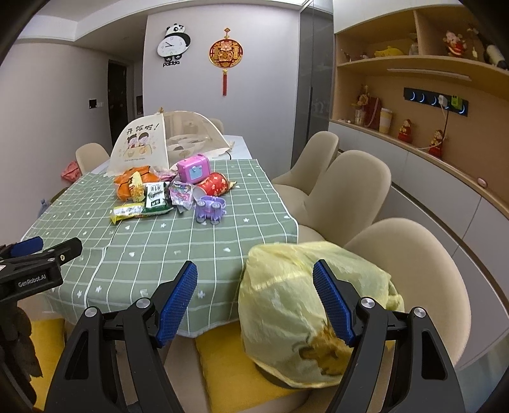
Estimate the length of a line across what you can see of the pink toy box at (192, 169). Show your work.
True size ≈ 10.6 cm
Edges: (178, 175), (209, 164)
Size in pixels = sqrt((209 - 178)^2 + (175 - 164)^2) = 33 px
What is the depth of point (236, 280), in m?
0.329
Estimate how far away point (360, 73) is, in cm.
105.7
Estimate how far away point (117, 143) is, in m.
0.706
